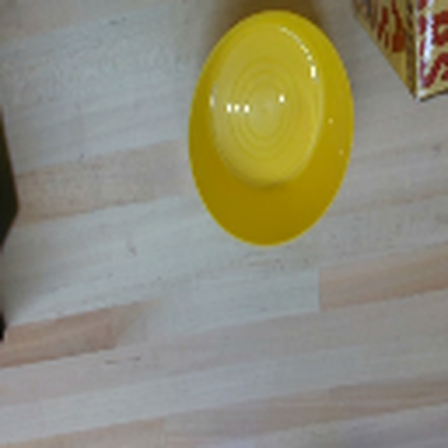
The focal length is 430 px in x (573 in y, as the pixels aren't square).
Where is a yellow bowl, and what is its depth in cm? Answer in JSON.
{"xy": [271, 120], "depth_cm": 34.4}
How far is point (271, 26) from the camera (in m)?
0.319
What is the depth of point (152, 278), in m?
0.397
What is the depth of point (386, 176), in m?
0.364
